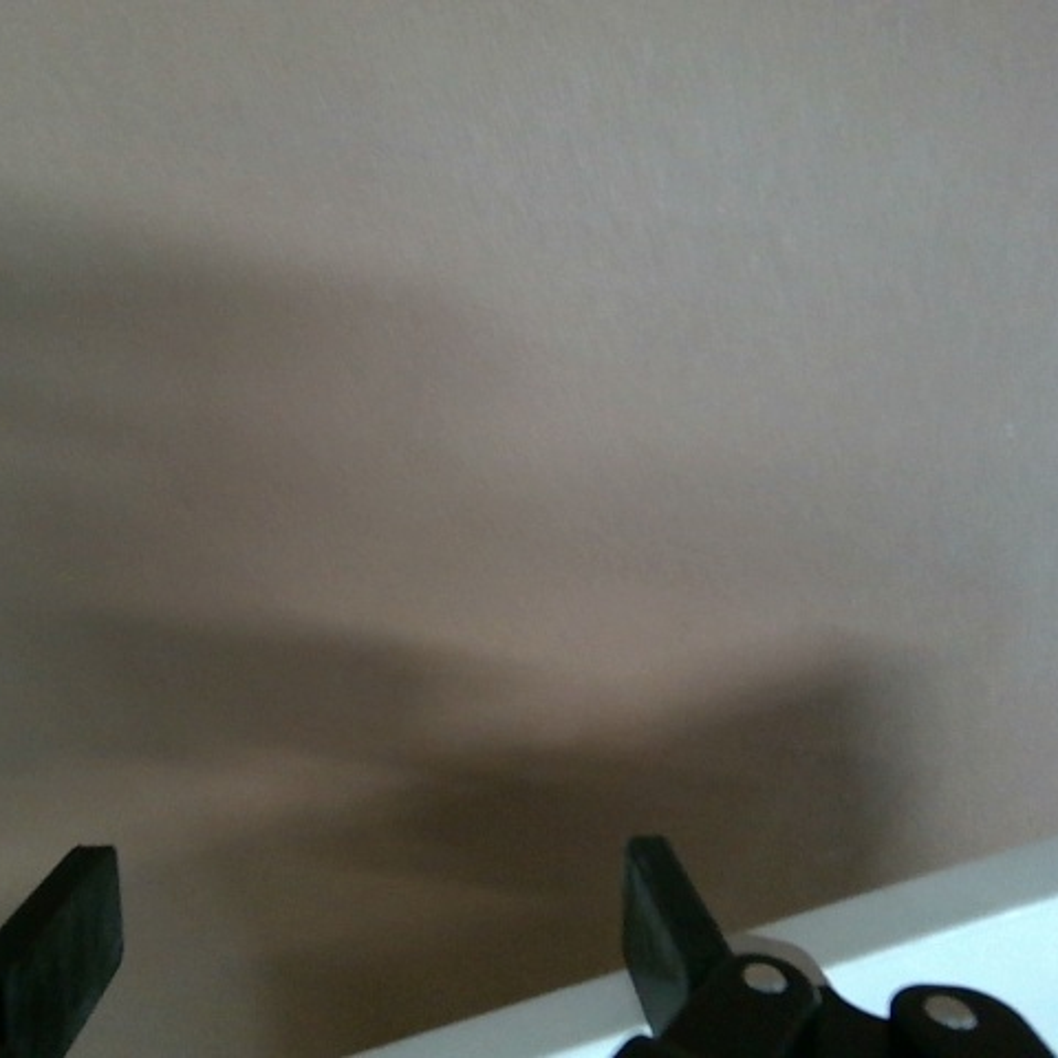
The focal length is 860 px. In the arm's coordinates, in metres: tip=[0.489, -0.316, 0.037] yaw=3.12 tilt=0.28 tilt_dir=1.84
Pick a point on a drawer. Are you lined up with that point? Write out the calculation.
Drawer: pixel (973, 922)
Spot straight below the gripper: (371, 741)
Error right in the picture ≈ 0.093 m
Error up in the picture ≈ 0.012 m, after correcting for the viewing angle (in raw pixels, the point is below the landing spot)
Picture right, in the arm's axes = (cos(yaw), sin(yaw)) = (cos(3.12), sin(3.12)) = (-1.000, 0.022)
Picture up, in the arm's axes = (-sin(yaw), cos(yaw)) = (-0.022, -1.000)
Move = error right × picture right + error up × picture up = 0.093 × (-1.000, 0.022) + 0.012 × (-0.022, -1.000) = (-0.093, -0.010) m
Target = tip + move = (0.489, -0.316) + (-0.093, -0.010) = (0.396, -0.326) m
Length of the move = √((-0.093)² + (-0.010)²) = 0.094 m
Lined up (within 0.02 m)? 0.094 ≥ 0.02, so no
